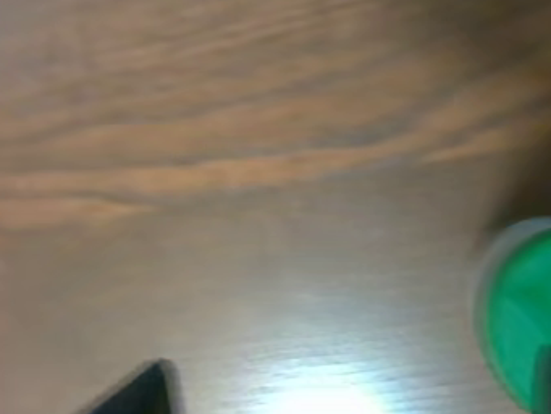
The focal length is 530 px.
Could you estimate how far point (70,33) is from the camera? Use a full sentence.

Measured from the camera, point (70,33) is 0.309m away.

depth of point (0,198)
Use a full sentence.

The scene depth at point (0,198) is 0.324m.

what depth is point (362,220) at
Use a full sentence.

The z-distance from the camera to point (362,220) is 0.259m.

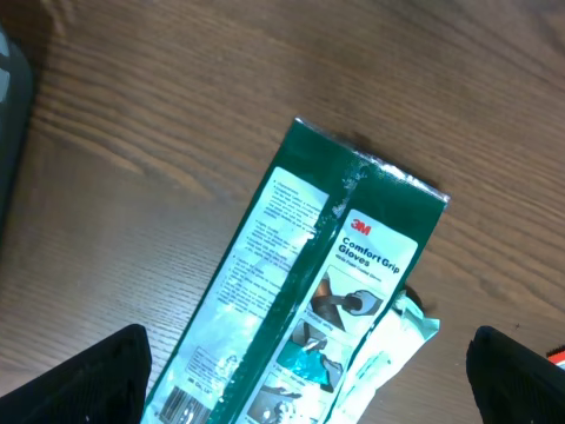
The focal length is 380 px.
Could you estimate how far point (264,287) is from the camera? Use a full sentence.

Measured from the camera, point (264,287) is 0.306m away.

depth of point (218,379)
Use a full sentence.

The scene depth at point (218,379) is 0.307m.

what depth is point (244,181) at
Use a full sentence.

The z-distance from the camera to point (244,181) is 0.319m.

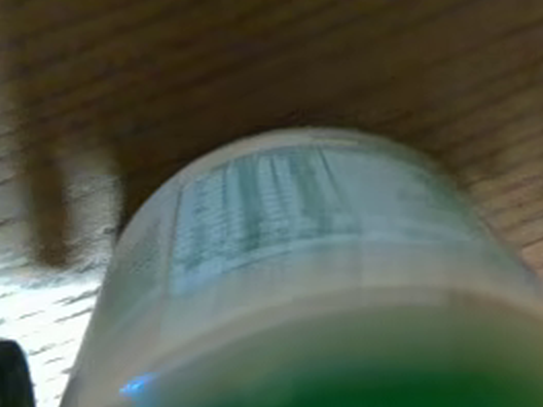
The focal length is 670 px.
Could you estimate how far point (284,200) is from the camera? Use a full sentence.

Measured from the camera, point (284,200) is 0.091m away.

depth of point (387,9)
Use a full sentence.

The scene depth at point (387,9) is 0.105m.

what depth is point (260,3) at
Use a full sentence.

The z-distance from the camera to point (260,3) is 0.103m.

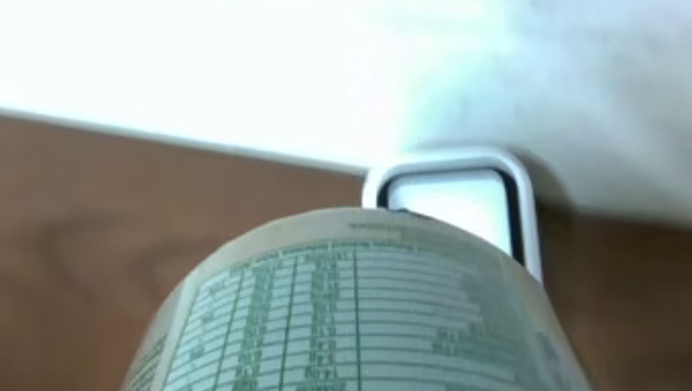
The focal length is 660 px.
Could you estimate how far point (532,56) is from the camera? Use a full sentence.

Measured from the camera, point (532,56) is 0.332m away.

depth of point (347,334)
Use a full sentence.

The scene depth at point (347,334) is 0.071m.

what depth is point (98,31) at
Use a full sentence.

The z-distance from the camera to point (98,31) is 0.427m.

